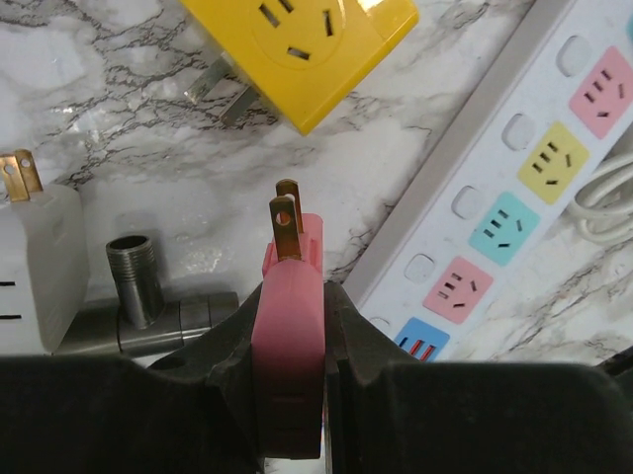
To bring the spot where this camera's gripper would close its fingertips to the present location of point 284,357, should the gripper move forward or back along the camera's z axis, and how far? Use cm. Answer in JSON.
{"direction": "back", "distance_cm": 6.0}

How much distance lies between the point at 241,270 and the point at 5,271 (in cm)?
10.8

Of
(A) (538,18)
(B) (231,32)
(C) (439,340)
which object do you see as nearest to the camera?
(B) (231,32)

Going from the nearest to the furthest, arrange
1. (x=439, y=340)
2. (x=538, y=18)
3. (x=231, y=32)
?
(x=231, y=32), (x=538, y=18), (x=439, y=340)

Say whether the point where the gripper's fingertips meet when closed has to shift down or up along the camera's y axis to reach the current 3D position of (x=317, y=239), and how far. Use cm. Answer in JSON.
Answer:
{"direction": "up", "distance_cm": 1.9}

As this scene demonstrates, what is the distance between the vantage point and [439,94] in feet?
0.677

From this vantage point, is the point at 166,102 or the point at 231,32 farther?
the point at 166,102

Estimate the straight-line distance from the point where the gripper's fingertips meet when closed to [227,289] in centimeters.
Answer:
8.2

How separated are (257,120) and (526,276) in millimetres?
209

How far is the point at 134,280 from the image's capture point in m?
0.179

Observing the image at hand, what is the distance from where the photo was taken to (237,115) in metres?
0.176

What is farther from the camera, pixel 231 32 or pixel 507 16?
pixel 507 16

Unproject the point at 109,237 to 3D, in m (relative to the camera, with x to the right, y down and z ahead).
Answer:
(-0.104, -0.002, 0.191)

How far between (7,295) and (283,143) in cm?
12.9

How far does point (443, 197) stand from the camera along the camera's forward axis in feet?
0.638

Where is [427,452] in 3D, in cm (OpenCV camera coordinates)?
(0.8, 1.6, 3.0)

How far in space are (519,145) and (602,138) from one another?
5.5 centimetres

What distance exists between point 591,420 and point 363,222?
19.4 centimetres

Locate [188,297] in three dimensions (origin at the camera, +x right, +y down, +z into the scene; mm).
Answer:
(-69, 30, 205)

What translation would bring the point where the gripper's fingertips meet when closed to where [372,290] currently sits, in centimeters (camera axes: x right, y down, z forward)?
(3.4, 0.7, 5.6)

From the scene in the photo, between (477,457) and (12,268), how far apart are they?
0.148m

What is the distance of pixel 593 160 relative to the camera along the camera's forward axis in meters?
0.209

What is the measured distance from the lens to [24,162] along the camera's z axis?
0.147m

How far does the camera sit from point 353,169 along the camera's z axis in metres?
0.210

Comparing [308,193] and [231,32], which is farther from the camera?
[308,193]

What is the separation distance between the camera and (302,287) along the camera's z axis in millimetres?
100

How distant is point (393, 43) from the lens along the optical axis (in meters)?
0.136
